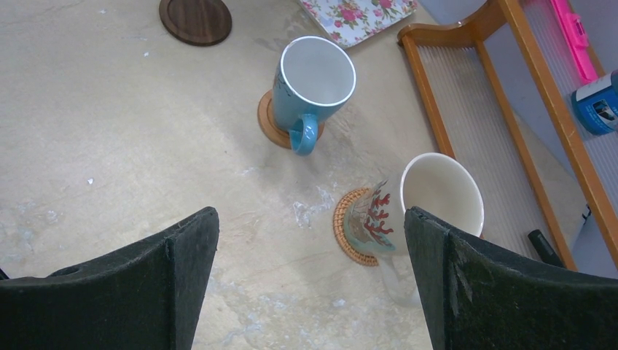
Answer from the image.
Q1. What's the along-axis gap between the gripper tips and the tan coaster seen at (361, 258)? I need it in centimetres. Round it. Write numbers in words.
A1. nine centimetres

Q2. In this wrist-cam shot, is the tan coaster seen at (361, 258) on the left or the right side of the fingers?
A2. right

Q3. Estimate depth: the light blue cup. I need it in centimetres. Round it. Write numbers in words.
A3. thirty-seven centimetres

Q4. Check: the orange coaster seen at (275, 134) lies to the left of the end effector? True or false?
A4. true

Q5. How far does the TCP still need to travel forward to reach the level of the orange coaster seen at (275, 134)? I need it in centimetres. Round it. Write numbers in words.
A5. twenty-one centimetres

